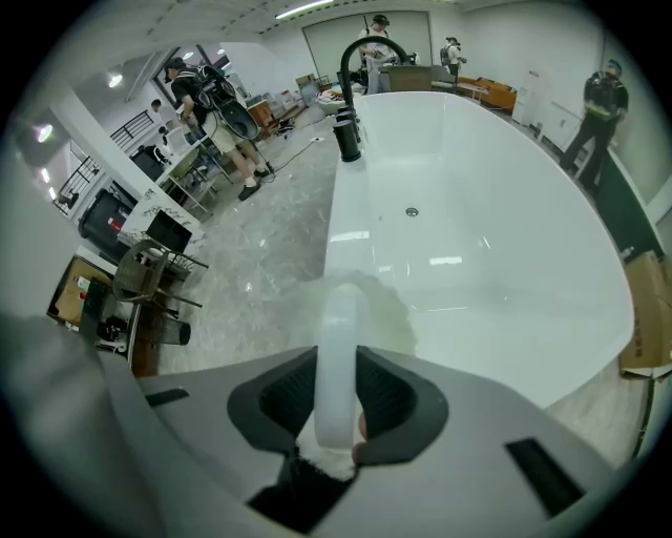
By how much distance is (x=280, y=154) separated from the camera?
6.075ft

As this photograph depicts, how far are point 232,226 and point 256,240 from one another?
0.489 metres

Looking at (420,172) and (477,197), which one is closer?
(477,197)

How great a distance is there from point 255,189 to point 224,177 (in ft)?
4.890

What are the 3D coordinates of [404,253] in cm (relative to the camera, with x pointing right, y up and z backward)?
(29.2, 7.9, -68.6)

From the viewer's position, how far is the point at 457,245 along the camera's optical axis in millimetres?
631

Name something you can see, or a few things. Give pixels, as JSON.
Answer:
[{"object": "white handle", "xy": [338, 352]}]

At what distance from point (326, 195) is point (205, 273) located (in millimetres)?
1264

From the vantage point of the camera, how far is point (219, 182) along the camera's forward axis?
2143 mm

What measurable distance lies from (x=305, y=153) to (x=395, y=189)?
1.435 m

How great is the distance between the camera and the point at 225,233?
134.6cm

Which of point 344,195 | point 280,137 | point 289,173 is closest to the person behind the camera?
point 344,195

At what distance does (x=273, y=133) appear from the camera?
261.3cm

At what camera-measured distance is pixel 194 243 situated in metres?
1.313

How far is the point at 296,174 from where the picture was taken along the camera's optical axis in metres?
1.445

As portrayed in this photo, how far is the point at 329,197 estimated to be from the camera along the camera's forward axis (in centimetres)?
115.2

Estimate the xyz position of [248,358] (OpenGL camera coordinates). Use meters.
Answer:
(-0.525, -0.502, -0.768)

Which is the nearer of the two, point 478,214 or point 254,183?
point 478,214
